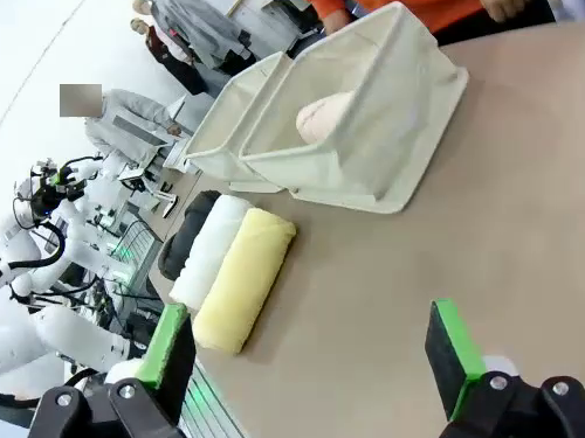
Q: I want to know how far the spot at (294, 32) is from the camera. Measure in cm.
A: That's 398 centimeters.
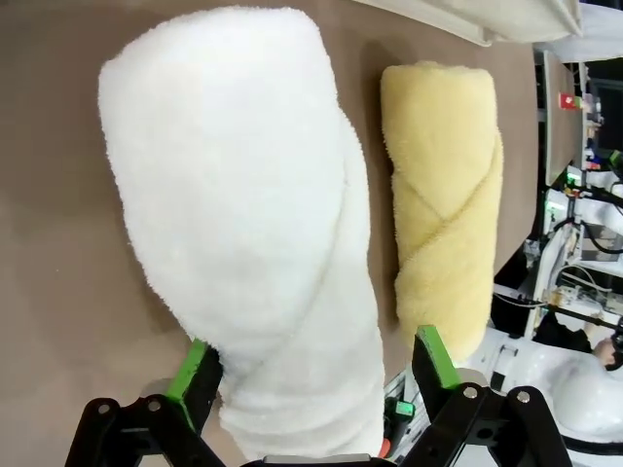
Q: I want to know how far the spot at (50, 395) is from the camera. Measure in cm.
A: That's 11 centimeters.
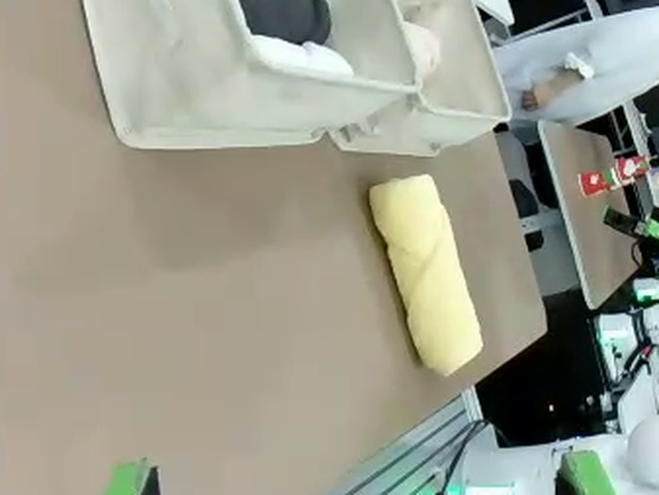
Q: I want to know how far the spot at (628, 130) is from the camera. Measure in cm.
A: That's 407 centimeters.
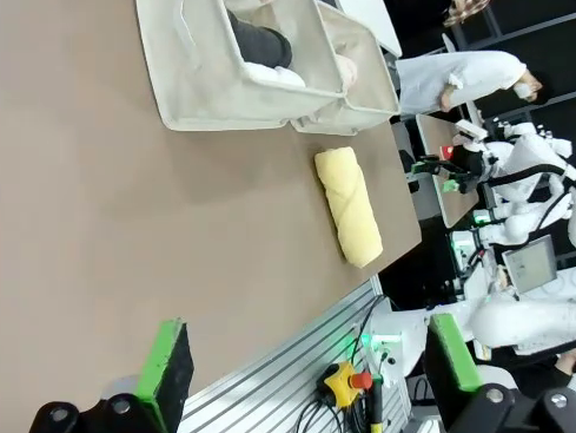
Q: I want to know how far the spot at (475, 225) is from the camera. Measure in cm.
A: That's 214 centimeters.
